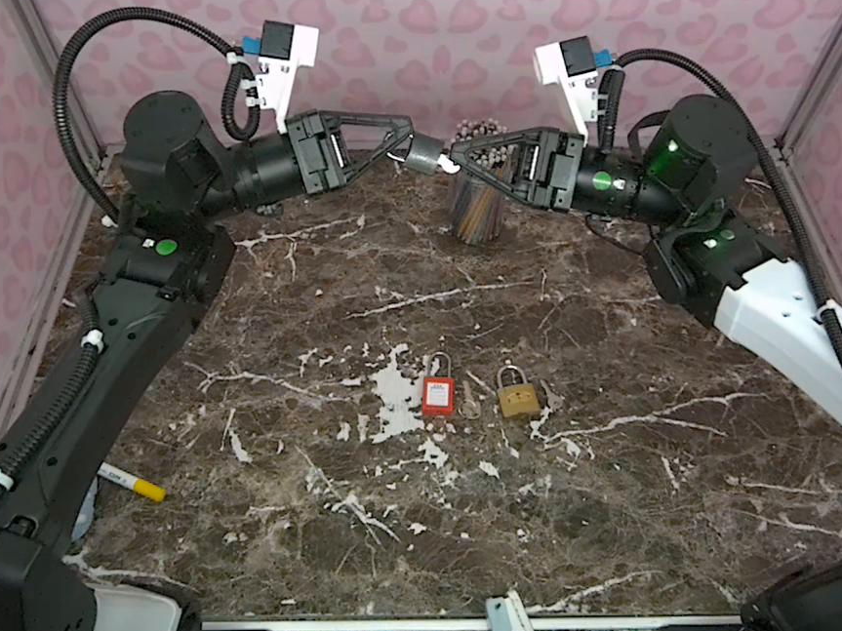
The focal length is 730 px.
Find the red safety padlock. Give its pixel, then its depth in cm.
(440, 396), 92.6 cm
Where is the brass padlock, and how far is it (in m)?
(518, 398), 0.929 m
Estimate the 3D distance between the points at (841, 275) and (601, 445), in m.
0.51
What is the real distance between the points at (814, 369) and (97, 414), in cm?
48.2
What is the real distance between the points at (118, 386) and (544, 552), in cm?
55.5
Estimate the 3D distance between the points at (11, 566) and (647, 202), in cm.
50.1
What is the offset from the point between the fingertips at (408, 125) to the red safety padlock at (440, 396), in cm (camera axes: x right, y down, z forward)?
4.2, 31.0, 30.1
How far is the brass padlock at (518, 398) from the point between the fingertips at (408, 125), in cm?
45.9
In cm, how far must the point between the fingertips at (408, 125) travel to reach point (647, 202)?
20.9
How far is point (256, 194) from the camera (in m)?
0.59
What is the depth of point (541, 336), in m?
1.00
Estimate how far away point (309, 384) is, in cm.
95.5
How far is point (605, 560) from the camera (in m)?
0.82
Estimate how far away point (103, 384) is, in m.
0.47
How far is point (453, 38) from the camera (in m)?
1.11
